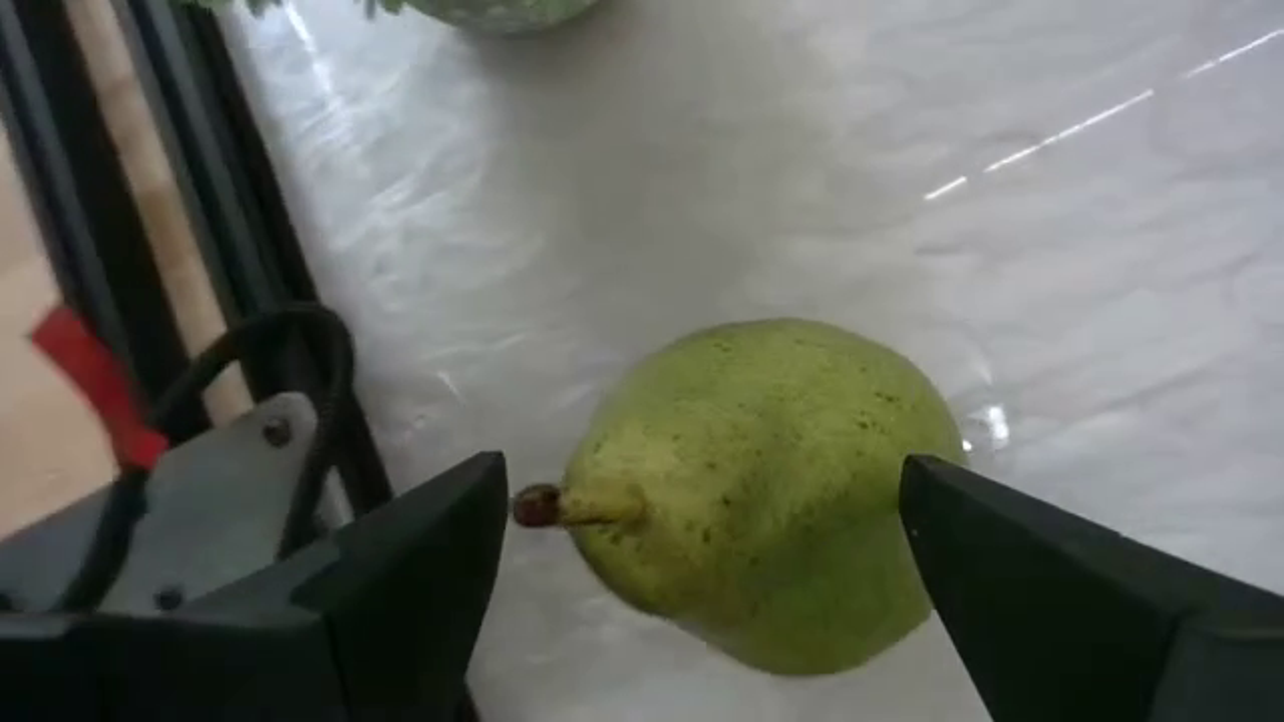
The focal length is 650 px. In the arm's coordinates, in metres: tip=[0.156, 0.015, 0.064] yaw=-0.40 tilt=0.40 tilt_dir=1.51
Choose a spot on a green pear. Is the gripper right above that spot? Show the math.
Green pear: pixel (773, 492)
Where the gripper would land: (707, 480)
Offset right in the image ≈ 0.010 m
Offset up in the image ≈ -0.001 m
Image right, in the arm's axes = (cos(yaw), sin(yaw)) = (cos(-0.40), sin(-0.40)) = (0.921, -0.389)
Image up, in the arm's axes = (-sin(yaw), cos(yaw)) = (0.389, 0.921)
Move = offset right × image right + offset up × image up = 0.010 × (0.921, -0.389) + (-0.001) × (0.389, 0.921) = (0.009, -0.005) m
Target = tip + move = (0.156, 0.015) + (0.009, -0.005) = (0.165, 0.010) m
Length of the move = √(0.009² + (-0.005)²) = 0.010 m
Lined up (within 0.02 m)? 0.010 < 0.02, so yes
